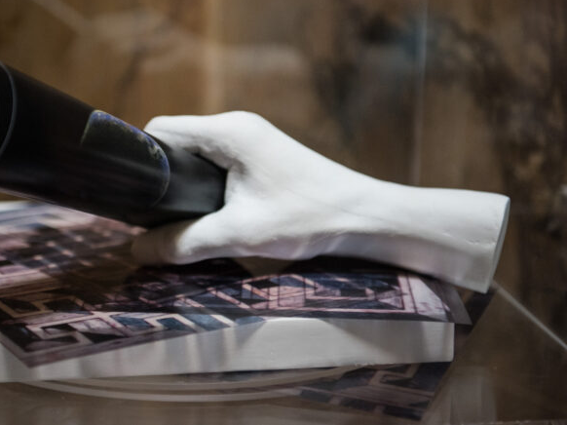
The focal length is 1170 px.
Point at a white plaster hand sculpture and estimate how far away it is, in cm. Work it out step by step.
Pixel: (322, 208)
Edges: (147, 129), (501, 243)
Size in pixels = sqrt((501 - 147)**2 + (243 - 129)**2) = 372 px
Physical size ~ 21.8 cm
Distance = focal length * physical size / size in pixels = 1170 * 21.8 / 372 = 68.6 cm
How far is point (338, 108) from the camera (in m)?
0.893
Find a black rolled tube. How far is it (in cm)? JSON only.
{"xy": [52, 145], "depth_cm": 58.8}
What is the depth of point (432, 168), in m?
0.870
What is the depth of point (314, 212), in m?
0.682
